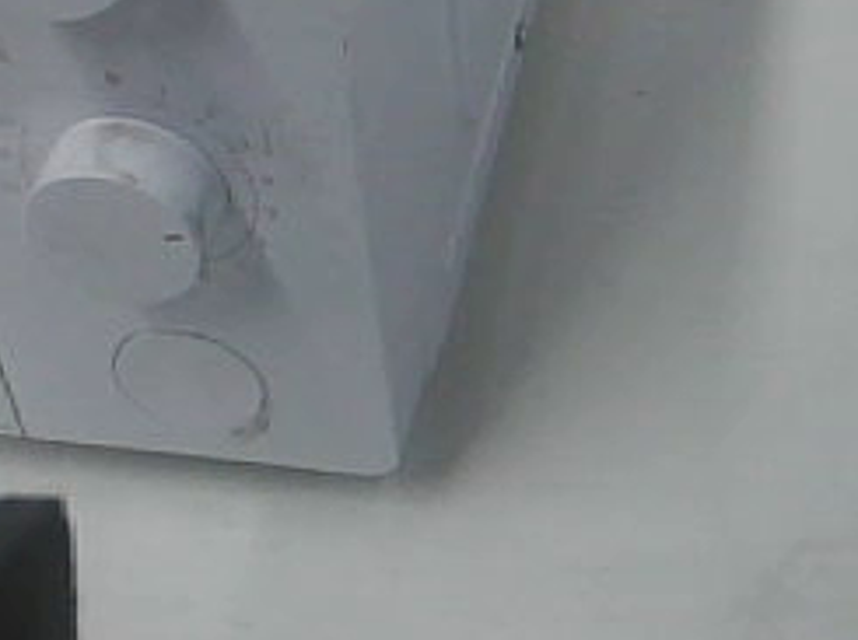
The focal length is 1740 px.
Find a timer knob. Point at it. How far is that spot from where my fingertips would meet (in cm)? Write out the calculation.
Where the fingertips would meet: pixel (529, 617), depth ≈ 12.0 cm
Timer knob: pixel (124, 204), depth ≈ 33.3 cm
Forward = object depth - fingertip depth = 33.3 - 12.0 = 21.3 cm
Right of the fingertips ≈ -7.7 cm
Down from the fingertips ≈ -2.4 cm
Straight-line distance = √(forward² + right² + down²) = √(21.3² + (-7.7)² + (-2.4)²) = 22.8 cm
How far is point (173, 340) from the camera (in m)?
0.385
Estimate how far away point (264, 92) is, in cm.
33.0
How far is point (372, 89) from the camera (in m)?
0.346
